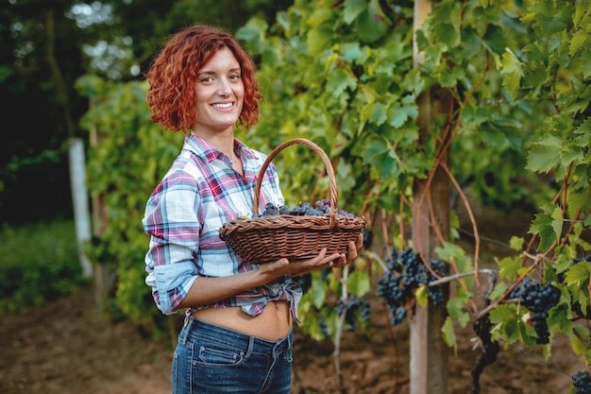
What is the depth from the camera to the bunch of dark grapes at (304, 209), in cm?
140.5
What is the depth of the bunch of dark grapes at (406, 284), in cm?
238.3
